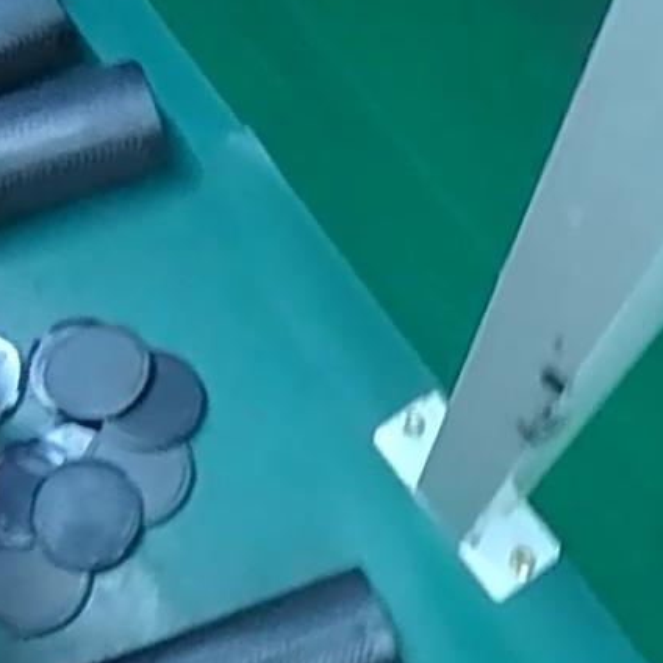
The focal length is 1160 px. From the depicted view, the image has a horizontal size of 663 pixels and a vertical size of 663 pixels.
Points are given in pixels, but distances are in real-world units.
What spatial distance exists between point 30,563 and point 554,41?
39.9cm

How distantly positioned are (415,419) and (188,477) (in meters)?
0.114

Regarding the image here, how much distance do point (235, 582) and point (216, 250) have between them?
170 millimetres

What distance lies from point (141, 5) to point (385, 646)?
38.3 centimetres

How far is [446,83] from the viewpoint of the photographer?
674mm

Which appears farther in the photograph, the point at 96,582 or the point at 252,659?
the point at 96,582

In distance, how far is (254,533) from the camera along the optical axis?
55.4cm

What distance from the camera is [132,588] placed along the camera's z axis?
0.542m

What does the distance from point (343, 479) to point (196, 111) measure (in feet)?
0.720

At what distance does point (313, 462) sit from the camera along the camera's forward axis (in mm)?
569

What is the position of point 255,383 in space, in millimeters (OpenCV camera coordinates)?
(-38, 26, 585)

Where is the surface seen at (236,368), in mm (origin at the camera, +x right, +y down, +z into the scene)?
(-48, 19, 587)

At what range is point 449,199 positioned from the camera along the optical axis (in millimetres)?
644

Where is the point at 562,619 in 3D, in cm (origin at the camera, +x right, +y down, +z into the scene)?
(10.8, 13.5, 54.0)

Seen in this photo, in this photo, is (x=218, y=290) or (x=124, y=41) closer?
(x=218, y=290)

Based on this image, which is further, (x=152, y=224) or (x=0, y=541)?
(x=152, y=224)

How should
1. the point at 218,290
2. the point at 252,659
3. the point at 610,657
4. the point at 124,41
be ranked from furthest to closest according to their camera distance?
the point at 124,41, the point at 218,290, the point at 610,657, the point at 252,659

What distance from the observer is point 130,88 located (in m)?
0.589

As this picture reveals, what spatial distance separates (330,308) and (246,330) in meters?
0.044

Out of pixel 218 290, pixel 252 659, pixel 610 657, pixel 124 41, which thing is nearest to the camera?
pixel 252 659

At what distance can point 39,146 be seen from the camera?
586 mm

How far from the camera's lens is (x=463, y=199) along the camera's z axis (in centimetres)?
64.2

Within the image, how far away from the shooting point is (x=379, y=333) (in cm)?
59.0
